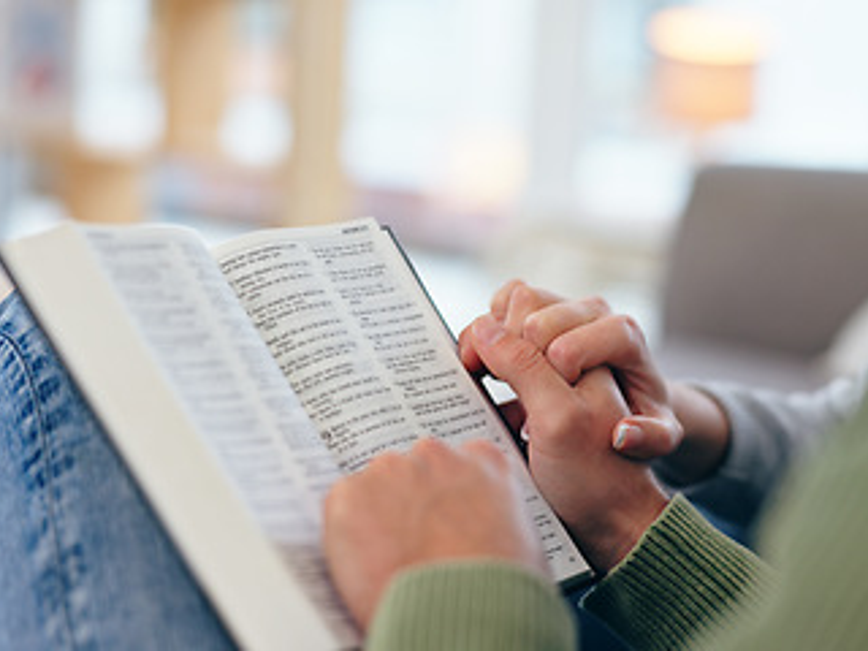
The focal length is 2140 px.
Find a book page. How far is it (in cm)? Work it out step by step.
Pixel: (370, 351)
Edges: (253, 234), (587, 570)
Size in the image = √((587 - 253)² + (570 - 234)²) = 474 px
True size ≈ 26.4 cm
Depth = focal length × true size / size in the image = 2140 × 26.4 / 474 = 119.2 cm
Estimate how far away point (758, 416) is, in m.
1.483
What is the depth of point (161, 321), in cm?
108.0
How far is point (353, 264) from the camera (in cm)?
122.9
